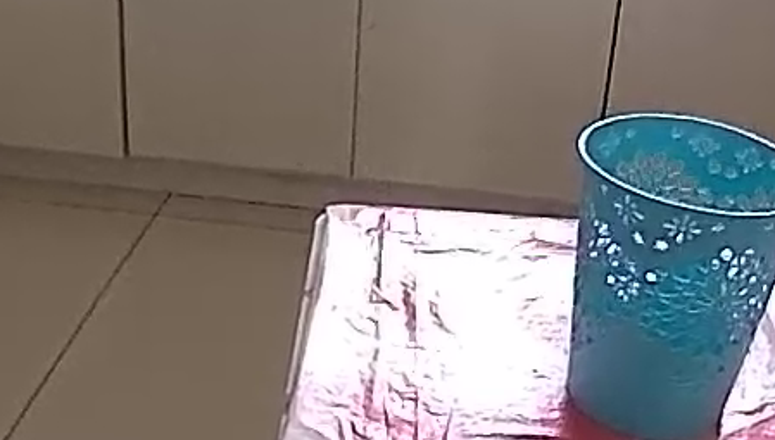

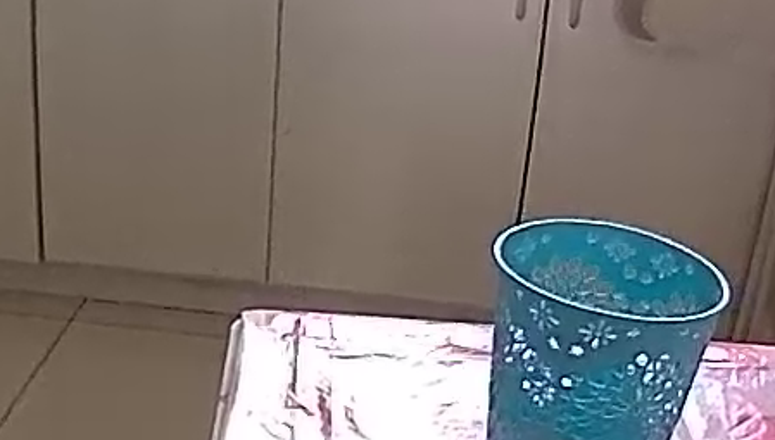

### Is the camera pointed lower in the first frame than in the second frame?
yes

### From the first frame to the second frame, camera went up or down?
up

